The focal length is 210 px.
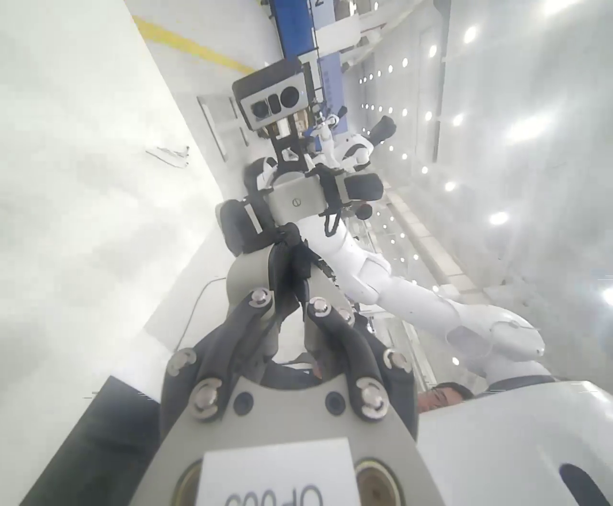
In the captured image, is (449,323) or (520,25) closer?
(449,323)

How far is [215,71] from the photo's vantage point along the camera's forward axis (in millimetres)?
2061

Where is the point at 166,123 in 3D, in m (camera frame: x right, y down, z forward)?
(-0.236, -0.236, 0.394)

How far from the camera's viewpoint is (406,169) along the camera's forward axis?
21.208 feet

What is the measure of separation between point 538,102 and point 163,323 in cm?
529.1

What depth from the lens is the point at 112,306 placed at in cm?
25.4

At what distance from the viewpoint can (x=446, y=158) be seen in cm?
490.2

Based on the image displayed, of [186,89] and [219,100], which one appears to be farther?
[219,100]

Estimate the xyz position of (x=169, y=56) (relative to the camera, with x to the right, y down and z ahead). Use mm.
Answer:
(-855, -1333, 1459)

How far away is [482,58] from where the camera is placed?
3662 millimetres

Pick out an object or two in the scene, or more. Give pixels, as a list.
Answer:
- black zip tie (298, 247)

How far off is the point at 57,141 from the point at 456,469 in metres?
0.618

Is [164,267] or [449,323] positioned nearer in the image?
[164,267]

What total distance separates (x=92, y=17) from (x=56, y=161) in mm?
235

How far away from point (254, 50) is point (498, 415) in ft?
15.591

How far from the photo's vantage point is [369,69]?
602.6 centimetres

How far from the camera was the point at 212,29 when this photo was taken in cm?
215.2

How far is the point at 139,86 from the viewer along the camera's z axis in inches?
13.74
